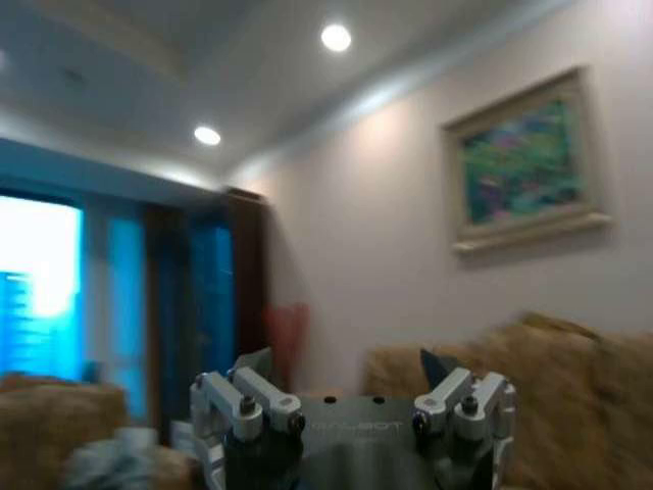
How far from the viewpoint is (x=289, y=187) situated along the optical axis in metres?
3.110

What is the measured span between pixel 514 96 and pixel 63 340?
4321 mm

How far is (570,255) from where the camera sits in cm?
179.5

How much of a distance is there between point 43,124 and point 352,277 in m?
2.560

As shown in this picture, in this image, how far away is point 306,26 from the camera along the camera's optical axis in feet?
7.358

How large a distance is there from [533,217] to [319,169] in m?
1.655

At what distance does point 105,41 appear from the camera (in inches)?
84.69

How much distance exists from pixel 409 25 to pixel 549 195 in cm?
122.8

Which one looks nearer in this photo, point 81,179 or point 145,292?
point 81,179

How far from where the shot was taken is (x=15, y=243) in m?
3.232

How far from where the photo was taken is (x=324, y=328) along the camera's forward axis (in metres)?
2.765

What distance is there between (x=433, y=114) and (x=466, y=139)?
29.6cm

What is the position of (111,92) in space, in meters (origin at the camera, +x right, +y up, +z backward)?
(-1.679, 0.908, -2.546)

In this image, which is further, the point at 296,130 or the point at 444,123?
the point at 296,130

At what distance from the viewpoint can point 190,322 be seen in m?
3.309

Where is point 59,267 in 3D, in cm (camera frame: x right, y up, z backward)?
(-282.1, -14.6, -344.7)

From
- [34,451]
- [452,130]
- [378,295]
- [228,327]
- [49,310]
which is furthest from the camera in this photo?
[49,310]

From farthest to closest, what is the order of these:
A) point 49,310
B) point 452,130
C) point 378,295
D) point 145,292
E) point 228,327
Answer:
point 145,292 → point 49,310 → point 228,327 → point 378,295 → point 452,130

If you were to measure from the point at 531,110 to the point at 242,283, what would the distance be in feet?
7.738

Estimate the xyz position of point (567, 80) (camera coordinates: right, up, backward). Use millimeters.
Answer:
(1317, 701, -1822)

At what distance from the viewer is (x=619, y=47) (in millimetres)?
1715

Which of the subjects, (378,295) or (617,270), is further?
(378,295)

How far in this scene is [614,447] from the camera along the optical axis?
54.55 inches
